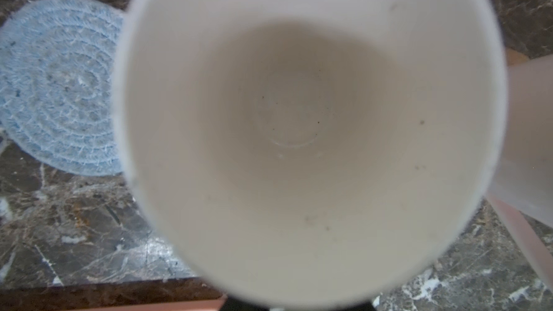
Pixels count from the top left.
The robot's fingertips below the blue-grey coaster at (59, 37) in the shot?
yes
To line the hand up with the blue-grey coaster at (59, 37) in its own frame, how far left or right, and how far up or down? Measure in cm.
left 14.7; up 7.7
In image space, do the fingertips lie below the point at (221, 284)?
no
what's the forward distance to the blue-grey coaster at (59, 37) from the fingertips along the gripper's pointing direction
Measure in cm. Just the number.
7.3
